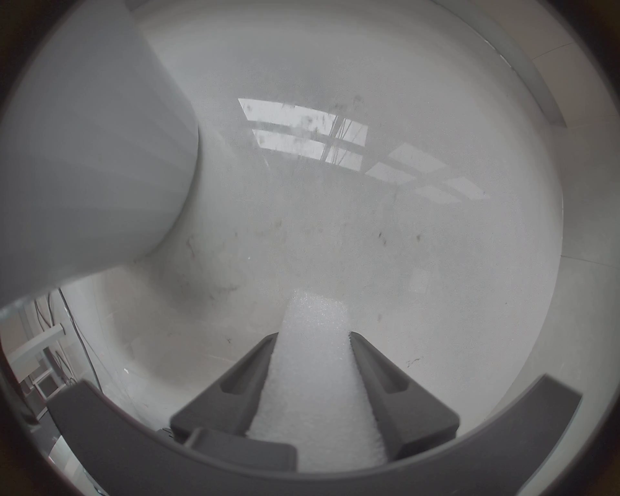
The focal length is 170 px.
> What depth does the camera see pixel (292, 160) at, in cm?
12.0 centimeters
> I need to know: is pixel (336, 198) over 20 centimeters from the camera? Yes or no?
no
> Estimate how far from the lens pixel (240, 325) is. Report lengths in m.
0.129 meters
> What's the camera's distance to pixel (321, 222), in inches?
5.0 inches
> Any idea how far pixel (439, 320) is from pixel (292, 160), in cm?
21.7 centimeters
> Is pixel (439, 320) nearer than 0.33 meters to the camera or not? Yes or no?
yes
